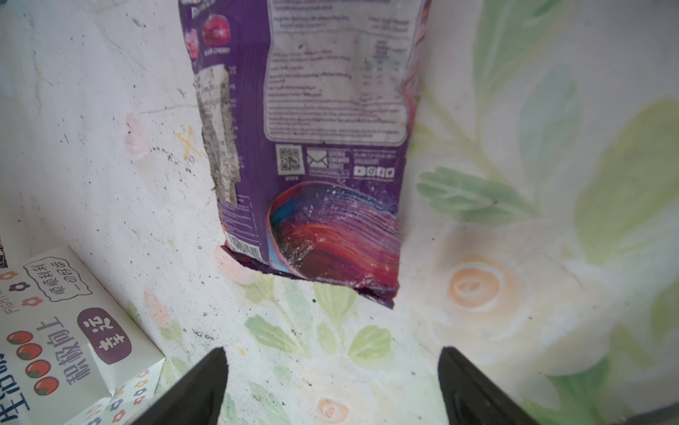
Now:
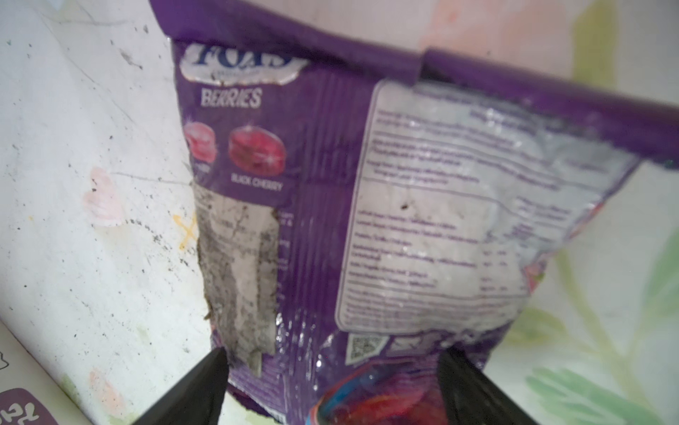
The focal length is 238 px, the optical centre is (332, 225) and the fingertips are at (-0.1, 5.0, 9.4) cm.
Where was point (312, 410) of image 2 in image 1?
[266, 217]
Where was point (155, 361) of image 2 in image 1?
[182, 265]
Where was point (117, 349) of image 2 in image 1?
[158, 263]
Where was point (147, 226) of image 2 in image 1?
[163, 149]
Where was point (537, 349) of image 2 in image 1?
[418, 156]
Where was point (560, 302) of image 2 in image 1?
[424, 111]
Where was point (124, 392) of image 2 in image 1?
[166, 302]
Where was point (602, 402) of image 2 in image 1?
[472, 188]
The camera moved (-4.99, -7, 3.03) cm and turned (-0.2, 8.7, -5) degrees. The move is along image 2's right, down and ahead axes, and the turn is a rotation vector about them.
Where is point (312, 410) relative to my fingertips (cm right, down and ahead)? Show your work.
In image 1: (266, 217)
Lens distortion: small
With the camera's turn undone = (266, 217) rotated by (0.2, -8.7, 5) degrees = (226, 208)
Shift in y = 208 - 410 = -202 px
Pixels from centre = 208 - 225 = -17 px
Depth = (focal length * move down - pixels from centre * move ahead) / shift = (238 * (-7) - (-17) * 3.03) / (-202) = (-1666 - (-51.51)) / (-202) = -1614.49 / (-202) = 8.0 cm
Right of the camera ~ -0.7 cm
Down from the camera ~ 5.8 cm
From the fingertips = (right, down, depth) - fingertips = (-0.7, 5.8, 8.0) - (-0.1, 5.0, 9.4) = (-0.6, 0.8, -1.4) cm
Between the fingers? yes
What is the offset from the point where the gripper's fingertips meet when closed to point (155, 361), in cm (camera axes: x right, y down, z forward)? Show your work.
In image 1: (182, 265)
Lens distortion: small
With the camera's turn undone = (182, 265) rotated by (0.2, -8.7, 5) degrees = (122, 252)
Shift in y = 252 - 361 = -109 px
Pixels from centre = 252 - 225 = 27 px
Depth = (focal length * move down - pixels from centre * move ahead) / shift = (238 * (-7) - 27 * 3.03) / (-109) = (-1666 - 81.81) / (-109) = -1747.81 / (-109) = 16.0 cm
Right of the camera ~ -11.9 cm
Down from the camera ~ 8.5 cm
From the fingertips = (right, down, depth) - fingertips = (-11.9, 8.5, 16.0) - (-0.1, 5.0, 9.4) = (-11.8, 3.5, 6.6) cm
Between the fingers? no
